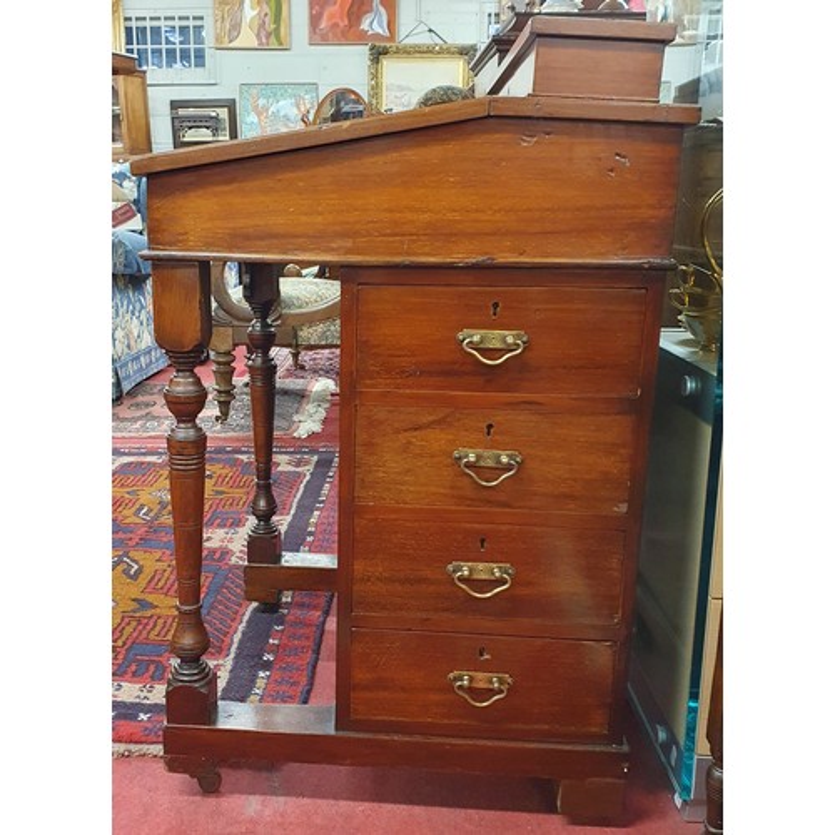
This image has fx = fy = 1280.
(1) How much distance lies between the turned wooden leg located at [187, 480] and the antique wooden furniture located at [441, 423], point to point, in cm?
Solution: Approximately 29.2 centimeters
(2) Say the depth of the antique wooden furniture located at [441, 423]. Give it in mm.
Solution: Approximately 1349 millimeters
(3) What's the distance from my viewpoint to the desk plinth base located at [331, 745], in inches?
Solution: Approximately 55.9 inches
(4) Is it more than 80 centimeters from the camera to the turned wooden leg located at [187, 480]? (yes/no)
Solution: Yes
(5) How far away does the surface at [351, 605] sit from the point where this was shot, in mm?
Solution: Approximately 1399 millimeters
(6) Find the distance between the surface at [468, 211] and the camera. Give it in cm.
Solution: Approximately 129.2 centimeters
